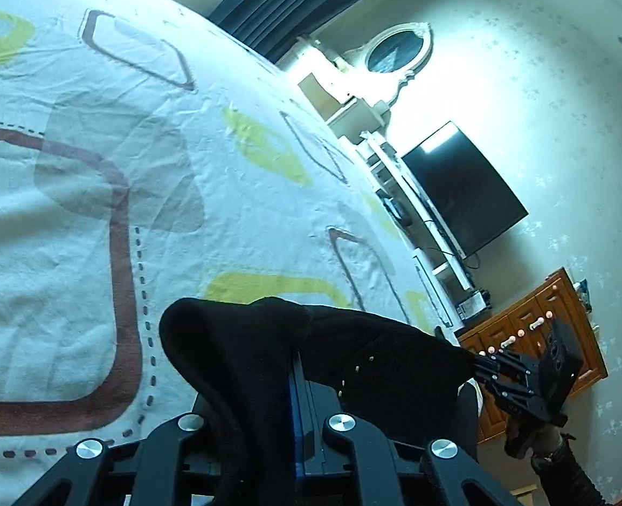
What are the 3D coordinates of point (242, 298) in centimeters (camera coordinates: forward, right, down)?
(27.9, -5.9, 3.9)

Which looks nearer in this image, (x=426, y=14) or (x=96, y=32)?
(x=96, y=32)

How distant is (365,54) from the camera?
2747 millimetres

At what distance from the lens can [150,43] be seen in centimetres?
47.8

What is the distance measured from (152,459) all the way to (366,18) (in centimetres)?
377.4

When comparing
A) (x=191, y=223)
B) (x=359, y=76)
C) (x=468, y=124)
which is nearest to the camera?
(x=191, y=223)

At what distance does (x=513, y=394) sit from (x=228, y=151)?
1.619ft

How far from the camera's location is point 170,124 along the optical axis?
357 mm

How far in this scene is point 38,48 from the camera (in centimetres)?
23.0

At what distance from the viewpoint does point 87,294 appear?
16.4 cm

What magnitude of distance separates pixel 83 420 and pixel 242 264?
0.209m

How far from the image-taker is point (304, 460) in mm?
67

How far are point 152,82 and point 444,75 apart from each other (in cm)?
267.9

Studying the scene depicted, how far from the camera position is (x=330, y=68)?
2.446 m

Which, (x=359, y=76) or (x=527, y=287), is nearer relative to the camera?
(x=527, y=287)

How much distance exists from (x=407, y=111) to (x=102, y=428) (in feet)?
9.294

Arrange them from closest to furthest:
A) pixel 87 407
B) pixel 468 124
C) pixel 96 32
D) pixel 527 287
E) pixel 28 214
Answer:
1. pixel 87 407
2. pixel 28 214
3. pixel 96 32
4. pixel 527 287
5. pixel 468 124

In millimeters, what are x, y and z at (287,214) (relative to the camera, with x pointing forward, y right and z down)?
(463, -33, -54)

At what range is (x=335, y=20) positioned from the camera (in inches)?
107.08

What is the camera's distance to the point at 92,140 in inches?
9.31

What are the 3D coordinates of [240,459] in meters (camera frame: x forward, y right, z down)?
(0.074, -0.017, 0.055)

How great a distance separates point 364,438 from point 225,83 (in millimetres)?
737

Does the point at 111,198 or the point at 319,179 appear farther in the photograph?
the point at 319,179
